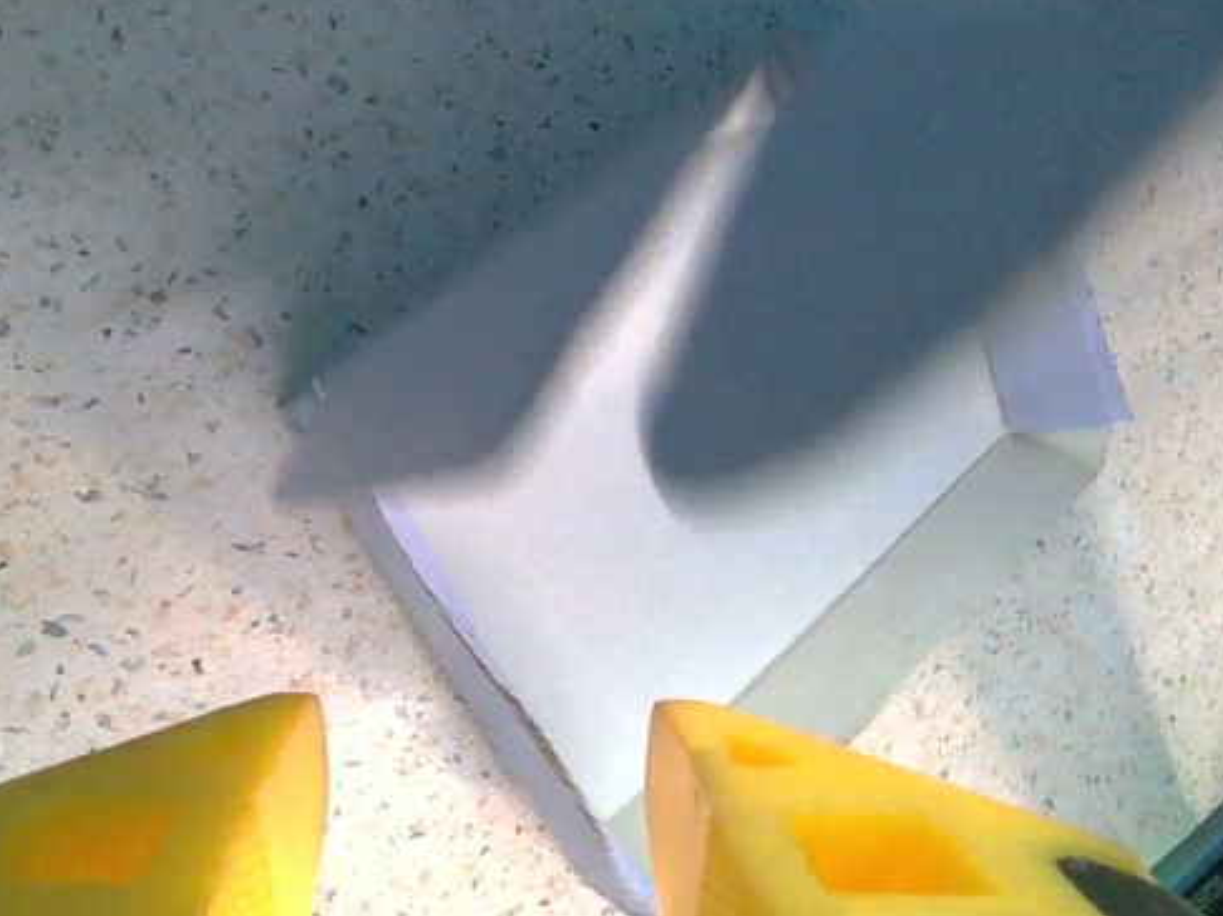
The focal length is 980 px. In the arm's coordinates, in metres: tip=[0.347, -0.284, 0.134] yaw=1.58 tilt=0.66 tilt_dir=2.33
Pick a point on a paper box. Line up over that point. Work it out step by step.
Paper box: at (577, 595)
Going straight down, the gripper lands at: (199, 538)
Error right in the image ≈ 0.092 m
Error up in the image ≈ -0.023 m
Image right, in the arm's axes = (cos(yaw), sin(yaw)) = (cos(1.58), sin(1.58)) = (-0.009, 1.000)
Image up, in the arm's axes = (-sin(yaw), cos(yaw)) = (-1.000, -0.009)
Move = error right · image right + error up · image up = 0.092 · (-0.009, 1.000) + (-0.023) · (-1.000, -0.009) = (0.022, 0.092) m
New position = tip + move = (0.347, -0.284) + (0.022, 0.092) = (0.369, -0.192) m
Distance to move = √(0.022² + 0.092²) = 0.095 m
Lined up to begin with (within 0.02 m)? 0.095 ≥ 0.02, so no
